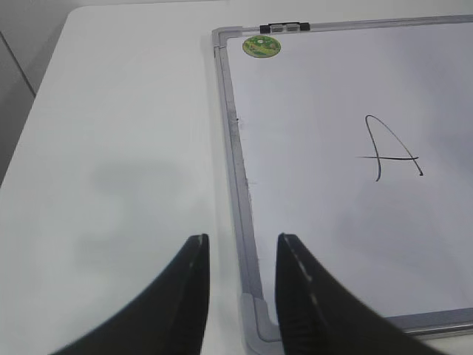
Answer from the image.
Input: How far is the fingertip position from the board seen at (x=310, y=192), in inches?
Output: 10.0 in
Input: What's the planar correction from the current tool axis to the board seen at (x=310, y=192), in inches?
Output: 2.8 in to the right, 3.3 in down
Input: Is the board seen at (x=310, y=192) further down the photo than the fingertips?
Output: no
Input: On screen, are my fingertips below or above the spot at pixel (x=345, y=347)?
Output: above
